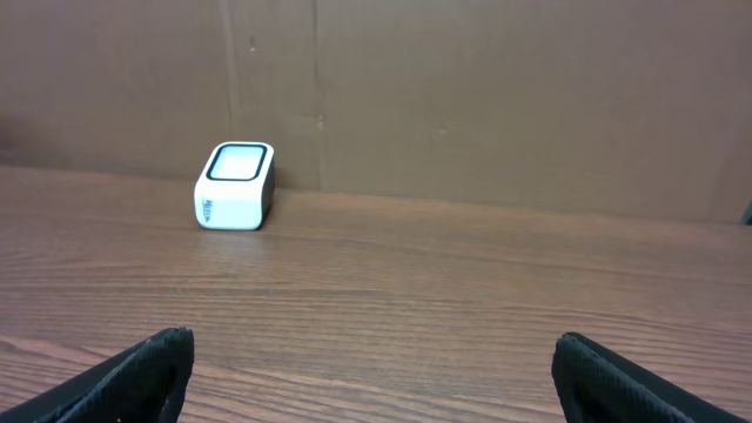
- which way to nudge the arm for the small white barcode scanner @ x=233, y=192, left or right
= left
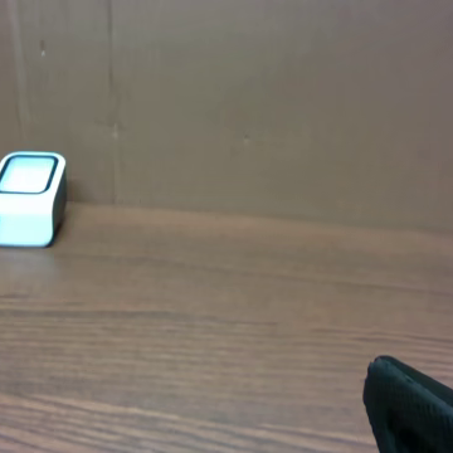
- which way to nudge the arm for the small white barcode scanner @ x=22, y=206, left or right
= left
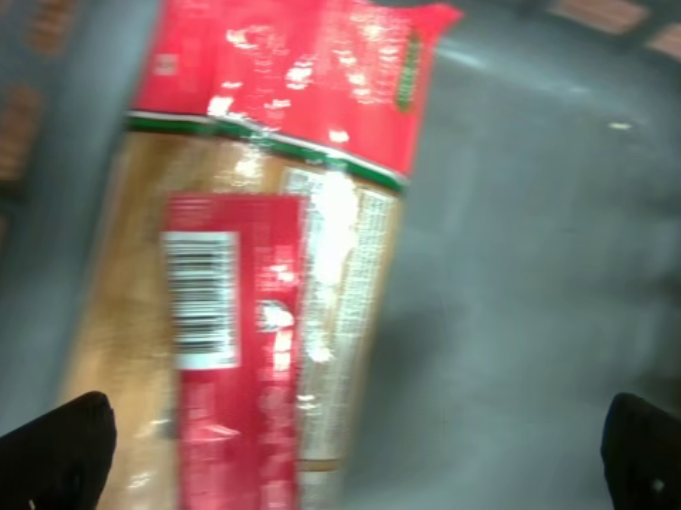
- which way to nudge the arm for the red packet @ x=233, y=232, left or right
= left
